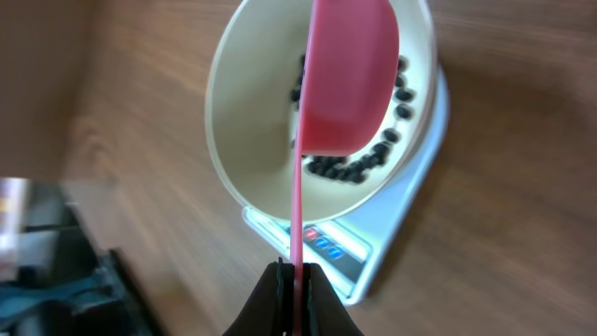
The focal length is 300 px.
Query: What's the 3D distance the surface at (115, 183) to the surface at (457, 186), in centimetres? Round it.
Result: around 60 cm
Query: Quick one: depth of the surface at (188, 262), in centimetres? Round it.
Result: around 43 cm
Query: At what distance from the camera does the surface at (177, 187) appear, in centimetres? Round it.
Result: around 45 cm
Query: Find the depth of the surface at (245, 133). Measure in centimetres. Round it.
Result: around 25 cm
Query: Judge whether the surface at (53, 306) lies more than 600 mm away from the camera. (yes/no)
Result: no
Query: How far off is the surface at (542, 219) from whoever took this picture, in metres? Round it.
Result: around 0.19 m
